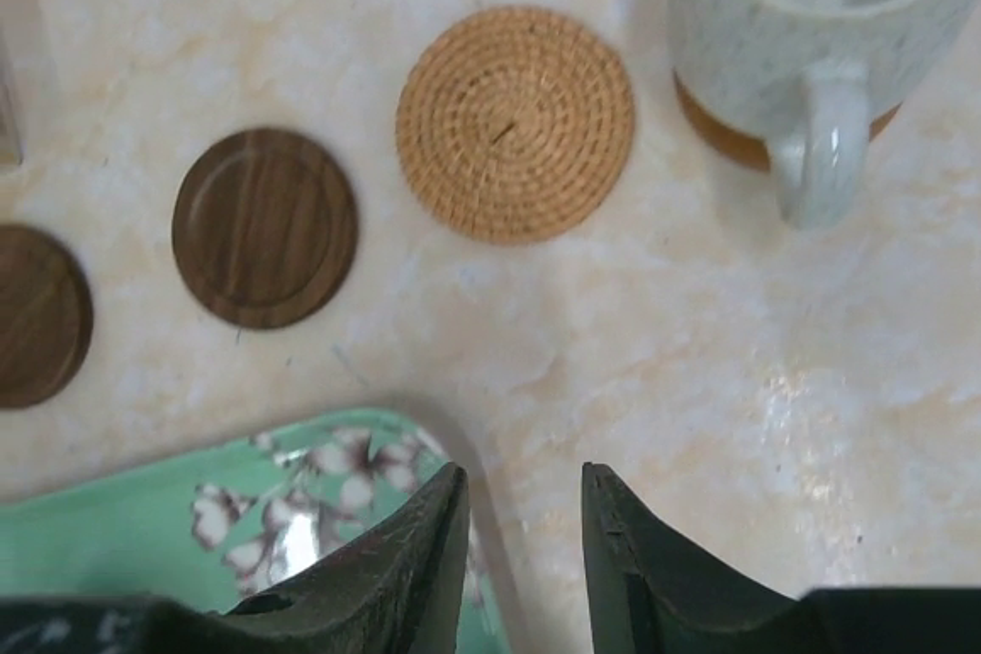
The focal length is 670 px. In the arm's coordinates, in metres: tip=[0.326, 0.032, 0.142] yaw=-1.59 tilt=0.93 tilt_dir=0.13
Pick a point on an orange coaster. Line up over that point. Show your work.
Orange coaster: pixel (749, 155)
Going straight down, the gripper lands at: (591, 452)
Error right in the picture ≈ 0.063 m
Error up in the picture ≈ 0.117 m
Picture right, in the arm's axes = (cos(yaw), sin(yaw)) = (cos(-1.59), sin(-1.59)) = (-0.019, -1.000)
Picture up, in the arm's axes = (-sin(yaw), cos(yaw)) = (1.000, -0.019)
Move = error right * picture right + error up * picture up = 0.063 * (-0.019, -1.000) + 0.117 * (1.000, -0.019) = (0.116, -0.065) m
New position = tip + move = (0.326, 0.032) + (0.116, -0.065) = (0.442, -0.033) m
Length of the move = sqrt(0.116^2 + (-0.065)^2) = 0.133 m
Lined up before the move (within 0.02 m)? 0.133 >= 0.02, so no
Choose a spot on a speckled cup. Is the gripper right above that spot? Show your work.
Speckled cup: pixel (793, 60)
Going straight down, the gripper lands at: (591, 452)
Error right in the picture ≈ 0.066 m
Error up in the picture ≈ 0.113 m
Picture right, in the arm's axes = (cos(yaw), sin(yaw)) = (cos(-1.59), sin(-1.59)) = (-0.019, -1.000)
Picture up, in the arm's axes = (-sin(yaw), cos(yaw)) = (1.000, -0.019)
Move = error right * picture right + error up * picture up = 0.066 * (-0.019, -1.000) + 0.113 * (1.000, -0.019) = (0.112, -0.068) m
New position = tip + move = (0.326, 0.032) + (0.112, -0.068) = (0.438, -0.036) m
Length of the move = sqrt(0.112^2 + (-0.068)^2) = 0.131 m
Lined up (within 0.02 m)? 0.131 >= 0.02, so no
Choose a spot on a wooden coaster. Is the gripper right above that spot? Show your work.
Wooden coaster: pixel (515, 116)
Going straight down, the gripper lands at: (591, 452)
Error right in the picture ≈ -0.031 m
Error up in the picture ≈ 0.138 m
Picture right, in the arm's axes = (cos(yaw), sin(yaw)) = (cos(-1.59), sin(-1.59)) = (-0.019, -1.000)
Picture up, in the arm's axes = (-sin(yaw), cos(yaw)) = (1.000, -0.019)
Move = error right * picture right + error up * picture up = -0.031 * (-0.019, -1.000) + 0.138 * (1.000, -0.019) = (0.139, 0.028) m
New position = tip + move = (0.326, 0.032) + (0.139, 0.028) = (0.465, 0.060) m
Length of the move = sqrt(0.139^2 + 0.028^2) = 0.142 m
Lined up (within 0.02 m)? 0.142 >= 0.02, so no
